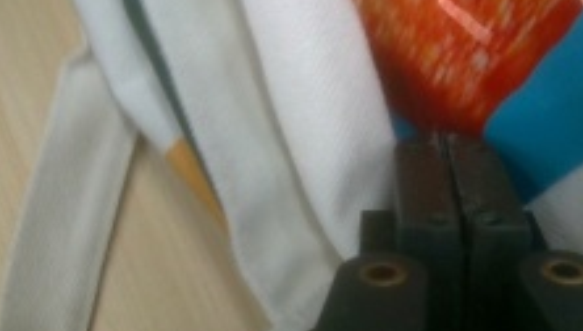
Prompt: What's the camera's distance to point [256, 240]?
A. 13.8 centimeters B. 30.0 centimeters
Response: A

Prompt: What's the camera's distance to point [442, 77]?
A. 52.9 centimeters B. 24.7 centimeters C. 5.4 centimeters D. 11.6 centimeters
Response: D

Prompt: What's the camera's distance to point [271, 77]?
A. 11.2 centimeters B. 15.7 centimeters
Response: A

Prompt: What's the camera's distance to point [232, 182]?
A. 13.2 centimeters B. 7.7 centimeters
Response: A

Prompt: What's the camera's distance to point [219, 190]?
A. 13.3 centimeters B. 4.0 centimeters C. 2.2 centimeters D. 7.3 centimeters
Response: A

Prompt: What's the camera's distance to point [227, 198]?
A. 37.2 centimeters B. 13.3 centimeters C. 22.3 centimeters
Response: B

Prompt: How far is point [405, 116] from me, looking through this camera?
A. 20.1 centimeters B. 12.5 centimeters C. 32.2 centimeters
Response: B

